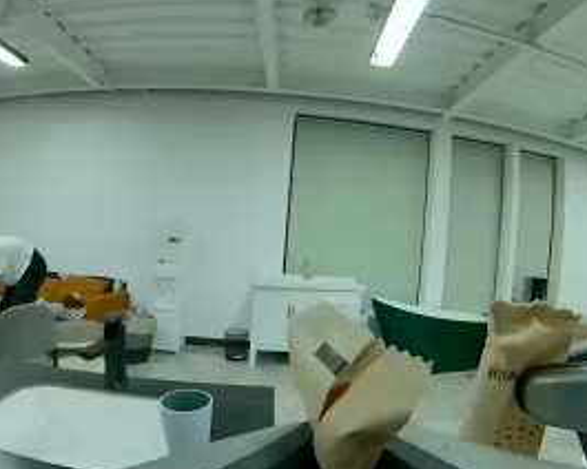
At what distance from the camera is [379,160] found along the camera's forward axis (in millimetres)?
3959

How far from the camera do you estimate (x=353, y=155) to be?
12.954ft

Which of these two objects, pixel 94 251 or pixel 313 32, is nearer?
pixel 313 32

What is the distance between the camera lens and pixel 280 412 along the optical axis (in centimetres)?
224.9

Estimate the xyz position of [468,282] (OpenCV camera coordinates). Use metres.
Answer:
(2.273, 0.603, 3.984)

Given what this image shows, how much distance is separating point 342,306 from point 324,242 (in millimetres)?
919

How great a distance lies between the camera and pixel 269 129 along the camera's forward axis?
12.684 feet

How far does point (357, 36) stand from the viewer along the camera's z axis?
283.9 cm

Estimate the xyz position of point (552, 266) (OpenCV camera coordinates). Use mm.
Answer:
(3715, 409, 3994)

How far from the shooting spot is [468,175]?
4.029 meters

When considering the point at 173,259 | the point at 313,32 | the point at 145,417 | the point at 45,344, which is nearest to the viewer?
the point at 145,417

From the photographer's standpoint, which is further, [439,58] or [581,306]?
[581,306]

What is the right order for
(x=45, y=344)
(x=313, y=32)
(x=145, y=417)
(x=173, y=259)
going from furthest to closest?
(x=173, y=259) > (x=313, y=32) > (x=45, y=344) > (x=145, y=417)

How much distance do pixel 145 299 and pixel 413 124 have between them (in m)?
3.813

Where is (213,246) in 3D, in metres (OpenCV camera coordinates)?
(-0.892, 0.130, 3.759)

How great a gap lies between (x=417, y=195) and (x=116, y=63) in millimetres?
3865

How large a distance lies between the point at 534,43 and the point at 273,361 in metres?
3.746

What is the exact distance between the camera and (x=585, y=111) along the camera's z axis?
3.194 meters

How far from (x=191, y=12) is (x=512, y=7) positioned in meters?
2.608

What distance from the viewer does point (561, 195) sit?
3.937m

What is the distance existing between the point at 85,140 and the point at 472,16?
425.2cm

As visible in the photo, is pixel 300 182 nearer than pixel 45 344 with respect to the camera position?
No

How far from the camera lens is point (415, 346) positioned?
3095 millimetres
